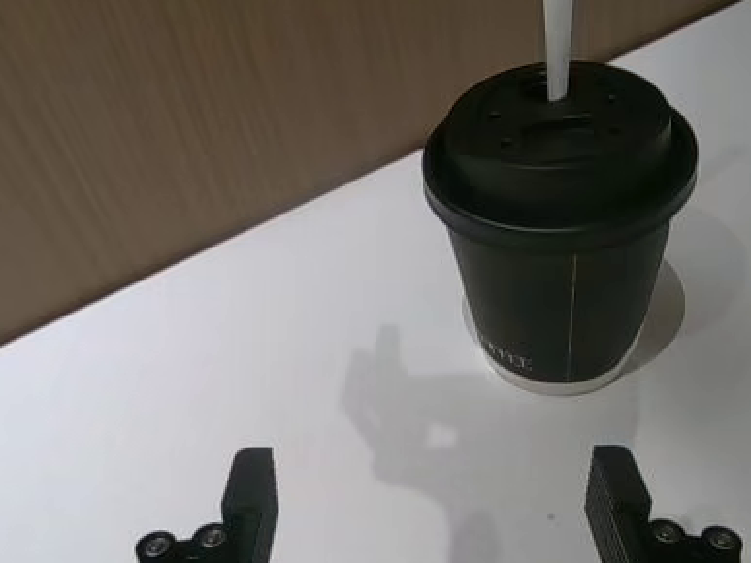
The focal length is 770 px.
**Question:** Let's figure out how wide the cup is. Give it in cm. Digits only.
**Answer:** 9.0

**Question:** What distance separates the cup from the camera in cm? Digits only.
**Answer:** 23.3

